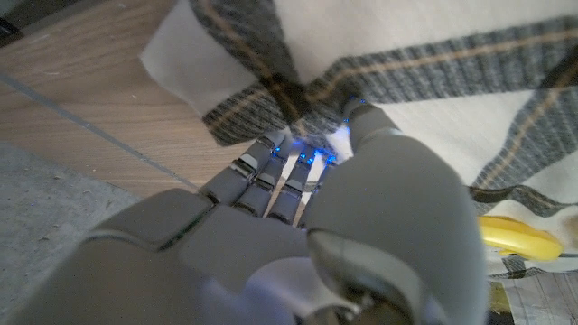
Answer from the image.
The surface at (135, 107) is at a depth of 17.6 centimeters.
